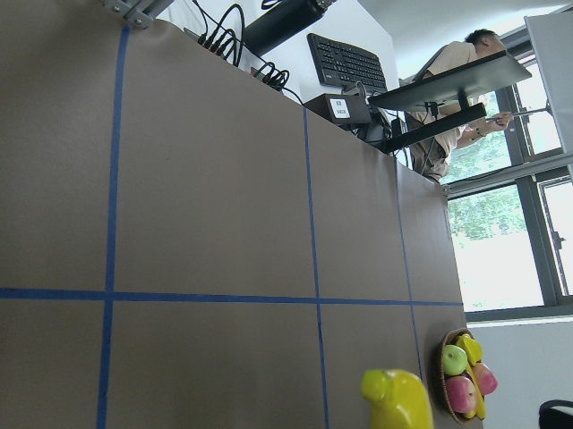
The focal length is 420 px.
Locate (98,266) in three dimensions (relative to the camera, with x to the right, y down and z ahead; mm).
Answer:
(-208, 56, 459)

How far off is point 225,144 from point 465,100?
2.629ft

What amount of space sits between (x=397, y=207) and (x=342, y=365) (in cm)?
49.7

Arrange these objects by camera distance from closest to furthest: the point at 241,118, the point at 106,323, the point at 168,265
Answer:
the point at 106,323 → the point at 168,265 → the point at 241,118

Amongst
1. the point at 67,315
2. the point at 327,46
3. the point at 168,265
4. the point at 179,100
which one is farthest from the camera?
the point at 327,46

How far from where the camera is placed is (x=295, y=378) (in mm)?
667

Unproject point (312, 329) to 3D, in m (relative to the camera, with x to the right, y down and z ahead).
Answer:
(0.044, 0.197, 0.724)

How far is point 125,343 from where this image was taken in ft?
1.524

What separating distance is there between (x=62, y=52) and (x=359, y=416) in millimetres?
753

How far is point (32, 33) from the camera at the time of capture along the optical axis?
1.505 ft

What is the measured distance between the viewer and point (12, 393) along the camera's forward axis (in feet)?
1.223

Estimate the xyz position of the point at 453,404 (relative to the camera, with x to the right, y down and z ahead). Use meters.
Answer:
(0.414, 0.468, 1.029)

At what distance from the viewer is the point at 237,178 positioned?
0.662m

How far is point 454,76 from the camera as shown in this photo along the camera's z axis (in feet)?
3.195

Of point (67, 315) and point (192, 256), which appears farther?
point (192, 256)

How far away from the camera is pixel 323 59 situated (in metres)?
1.181

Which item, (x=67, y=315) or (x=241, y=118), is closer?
(x=67, y=315)

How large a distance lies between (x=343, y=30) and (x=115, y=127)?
3.508 ft

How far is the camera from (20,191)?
0.415m

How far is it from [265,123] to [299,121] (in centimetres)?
11.1

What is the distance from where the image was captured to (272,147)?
0.749 m

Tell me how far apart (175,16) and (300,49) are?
415 millimetres

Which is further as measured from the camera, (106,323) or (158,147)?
(158,147)
